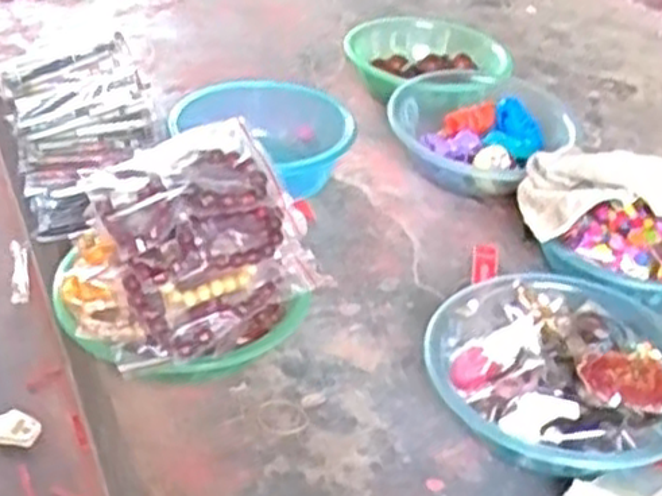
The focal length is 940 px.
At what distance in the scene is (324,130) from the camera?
1223mm

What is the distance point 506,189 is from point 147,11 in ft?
2.232

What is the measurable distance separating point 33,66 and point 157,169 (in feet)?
1.299

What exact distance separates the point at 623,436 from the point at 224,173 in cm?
40.1

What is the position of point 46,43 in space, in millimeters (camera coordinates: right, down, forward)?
(-456, -327, 1493)

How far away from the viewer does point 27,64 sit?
1.127 metres

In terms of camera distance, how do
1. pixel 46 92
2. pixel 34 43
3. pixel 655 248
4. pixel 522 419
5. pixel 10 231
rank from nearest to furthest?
pixel 522 419, pixel 655 248, pixel 46 92, pixel 10 231, pixel 34 43

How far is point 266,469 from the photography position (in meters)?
0.799

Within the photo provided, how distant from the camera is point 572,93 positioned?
1.433 meters

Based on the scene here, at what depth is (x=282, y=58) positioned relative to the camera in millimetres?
1432

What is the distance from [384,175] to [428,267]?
7.80 inches

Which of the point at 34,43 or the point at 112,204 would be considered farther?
the point at 34,43

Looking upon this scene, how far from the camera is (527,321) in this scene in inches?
33.02

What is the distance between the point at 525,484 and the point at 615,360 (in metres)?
0.130

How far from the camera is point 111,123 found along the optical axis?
1092 millimetres

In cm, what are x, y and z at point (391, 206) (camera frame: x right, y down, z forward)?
(7.2, -4.9, 111.5)

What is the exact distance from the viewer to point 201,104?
1.151m

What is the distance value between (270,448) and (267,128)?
0.496m

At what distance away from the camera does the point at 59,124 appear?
107.1cm

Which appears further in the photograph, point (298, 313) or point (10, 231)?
point (10, 231)

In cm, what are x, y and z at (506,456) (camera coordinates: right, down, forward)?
(15.3, 18.1, 82.0)

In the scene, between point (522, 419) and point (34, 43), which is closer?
point (522, 419)

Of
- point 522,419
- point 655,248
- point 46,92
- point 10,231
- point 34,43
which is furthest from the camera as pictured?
point 34,43
